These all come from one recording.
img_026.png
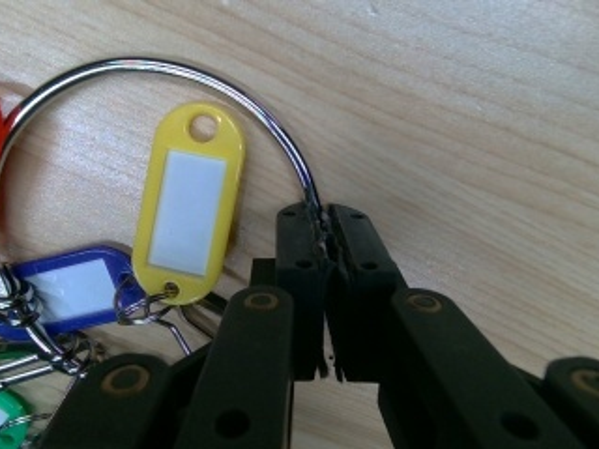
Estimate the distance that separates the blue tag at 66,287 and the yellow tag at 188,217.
4.1 centimetres
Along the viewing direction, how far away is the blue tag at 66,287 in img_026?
10.7 centimetres
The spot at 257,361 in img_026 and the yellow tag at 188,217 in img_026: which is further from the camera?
the yellow tag at 188,217 in img_026
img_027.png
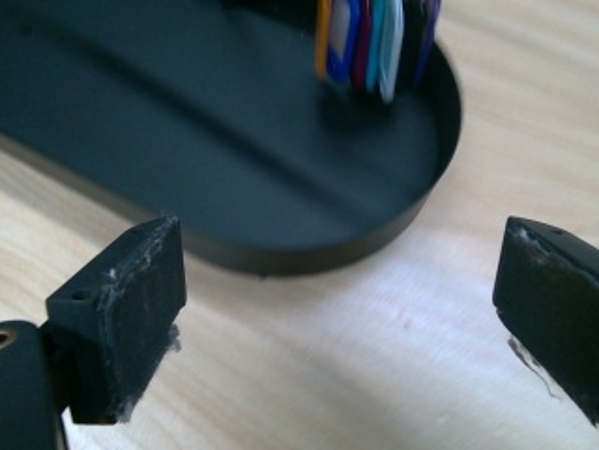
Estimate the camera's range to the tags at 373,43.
17.6 centimetres
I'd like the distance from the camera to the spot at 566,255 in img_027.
7.4 centimetres
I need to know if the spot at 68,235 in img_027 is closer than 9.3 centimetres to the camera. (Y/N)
N
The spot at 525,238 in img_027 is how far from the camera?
8.4 centimetres
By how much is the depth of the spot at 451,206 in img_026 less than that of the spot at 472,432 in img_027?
3.2 centimetres
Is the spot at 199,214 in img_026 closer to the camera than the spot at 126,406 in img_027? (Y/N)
N
